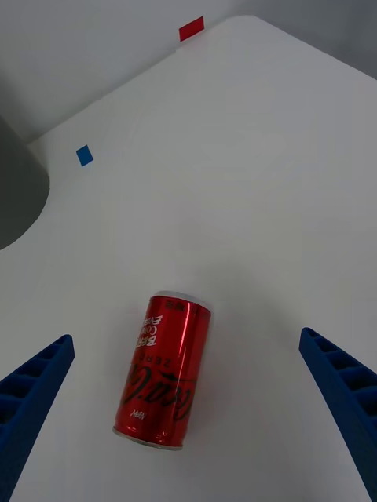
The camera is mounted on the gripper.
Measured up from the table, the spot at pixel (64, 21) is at 105 millimeters.
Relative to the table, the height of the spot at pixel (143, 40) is 36 millimeters.
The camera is 265 millimeters above the table.
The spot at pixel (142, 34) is 43 millimeters above the table.
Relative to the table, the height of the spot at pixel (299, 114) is 0 millimeters.
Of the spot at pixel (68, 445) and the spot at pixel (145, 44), the spot at pixel (145, 44) is higher.
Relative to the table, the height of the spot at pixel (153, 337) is 51 millimeters.
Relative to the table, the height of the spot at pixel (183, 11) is 42 millimeters.
